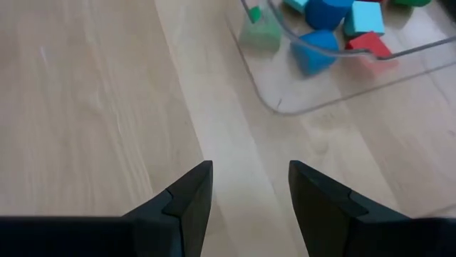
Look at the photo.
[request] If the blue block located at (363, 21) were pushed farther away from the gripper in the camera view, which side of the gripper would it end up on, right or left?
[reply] Right.
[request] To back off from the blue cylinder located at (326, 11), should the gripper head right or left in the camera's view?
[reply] Left.
